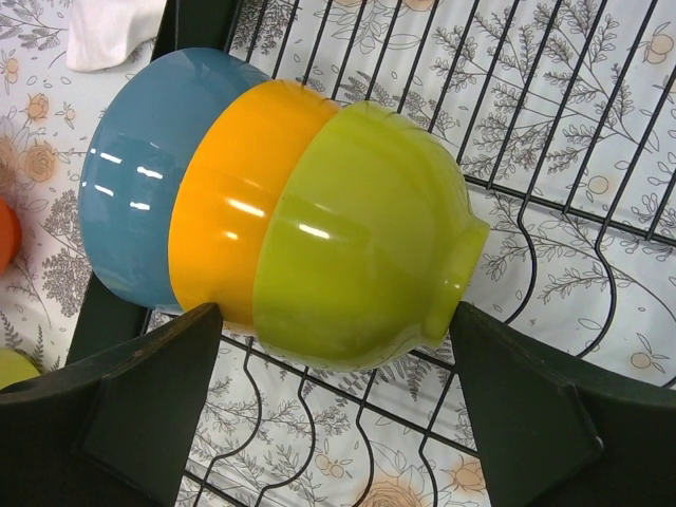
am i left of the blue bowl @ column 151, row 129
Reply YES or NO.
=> NO
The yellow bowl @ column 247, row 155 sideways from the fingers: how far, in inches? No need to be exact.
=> Close to 1 inch left.
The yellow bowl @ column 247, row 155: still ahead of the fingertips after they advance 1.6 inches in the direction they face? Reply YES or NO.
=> NO
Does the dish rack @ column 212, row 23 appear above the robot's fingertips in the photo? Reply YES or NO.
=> YES.
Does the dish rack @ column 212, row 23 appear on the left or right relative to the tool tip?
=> The answer is left.
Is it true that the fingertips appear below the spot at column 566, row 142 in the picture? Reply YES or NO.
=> YES.
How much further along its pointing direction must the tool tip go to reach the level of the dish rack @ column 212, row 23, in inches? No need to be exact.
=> 6 inches.
